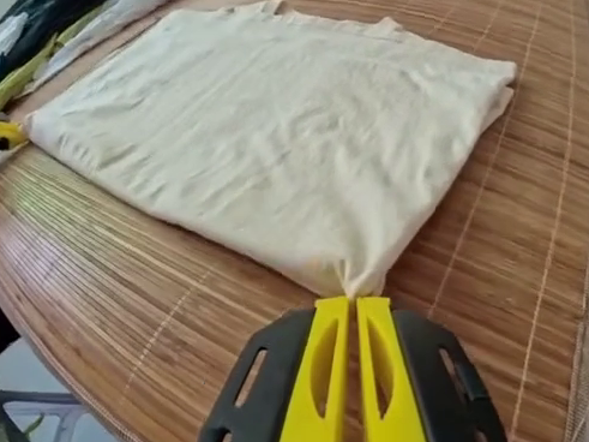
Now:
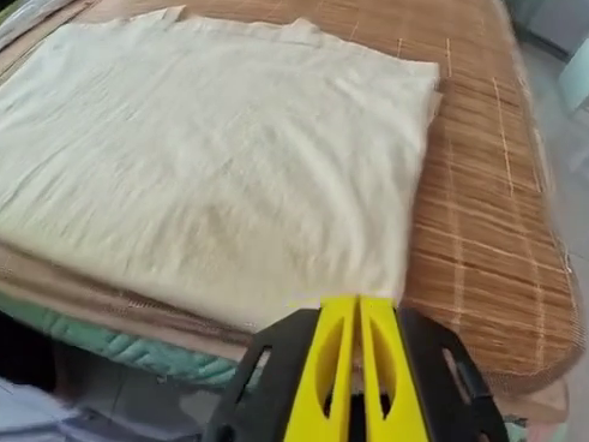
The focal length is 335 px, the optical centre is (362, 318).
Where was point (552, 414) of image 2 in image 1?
out of view
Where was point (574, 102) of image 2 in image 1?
out of view
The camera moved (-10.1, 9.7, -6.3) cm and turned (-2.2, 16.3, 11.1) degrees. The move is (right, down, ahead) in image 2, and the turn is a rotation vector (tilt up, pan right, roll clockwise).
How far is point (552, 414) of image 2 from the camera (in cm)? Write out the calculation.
Match in image 1: out of view, so can't triangulate
Estimated depth ≈ 28.7 cm
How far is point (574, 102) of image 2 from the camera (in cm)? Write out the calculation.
Match in image 1: out of view, so can't triangulate
Estimated depth ≈ 149.9 cm
